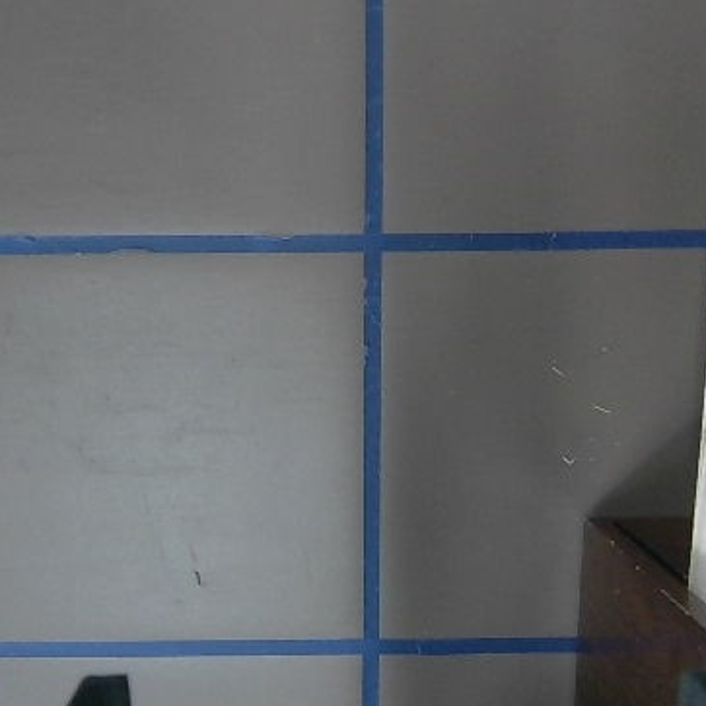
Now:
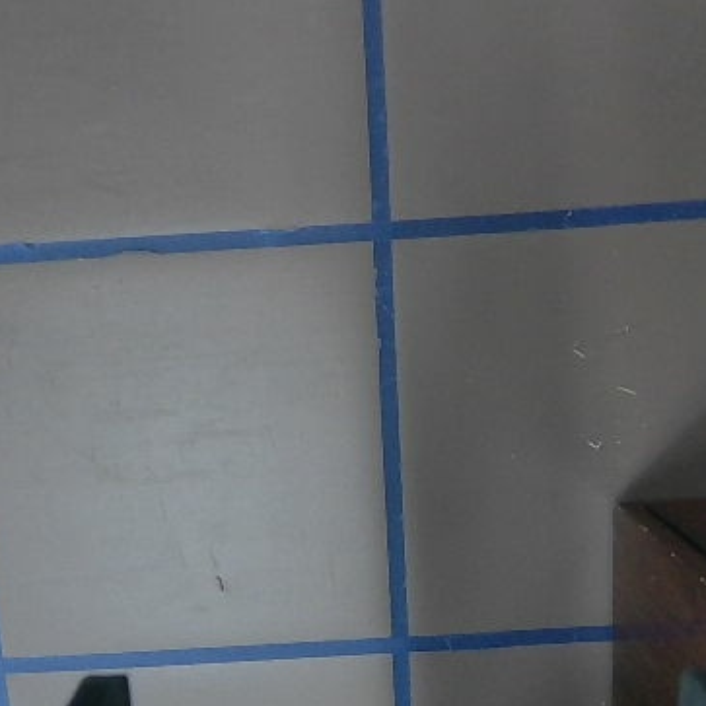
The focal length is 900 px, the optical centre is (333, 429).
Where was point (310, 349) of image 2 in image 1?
[297, 353]
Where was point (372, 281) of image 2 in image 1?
[361, 290]
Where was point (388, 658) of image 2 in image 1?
[358, 659]
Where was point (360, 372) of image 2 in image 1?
[345, 378]
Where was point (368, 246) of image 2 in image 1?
[359, 256]
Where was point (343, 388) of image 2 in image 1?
[328, 392]
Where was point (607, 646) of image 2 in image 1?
[571, 657]
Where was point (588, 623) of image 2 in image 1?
[554, 634]
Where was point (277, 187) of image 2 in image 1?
[274, 195]
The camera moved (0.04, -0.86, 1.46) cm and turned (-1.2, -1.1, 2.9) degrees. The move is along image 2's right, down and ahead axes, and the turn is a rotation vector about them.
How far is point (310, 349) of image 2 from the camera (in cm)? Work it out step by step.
In image 1: (297, 353)
Lens distortion: small
Without the rotation = (297, 353) rotated by (1.2, 1.1, -2.9) degrees = (310, 336)
Shift in y = 336 - 349 = -13 px
Pixels from centre = 336 - 429 = -93 px
Depth = (focal length * move down - pixels from centre * move ahead) / shift = (900 * (-0.86) - (-93) * 1.46) / (-13) = (-774 - (-135.78)) / (-13) = -638.22 / (-13) = 49.1 cm
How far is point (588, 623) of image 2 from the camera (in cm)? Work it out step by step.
In image 1: (554, 634)
Lens distortion: small
Without the rotation = (554, 634) rotated by (1.2, 1.1, -2.9) degrees = (581, 603)
Shift in y = 603 - 623 = -20 px
Pixels from centre = 603 - 429 = 174 px
Depth = (focal length * move down - pixels from centre * move ahead) / shift = (900 * (-0.86) - 174 * 1.46) / (-20) = (-774 - 254.04) / (-20) = -1028.04 / (-20) = 51.4 cm
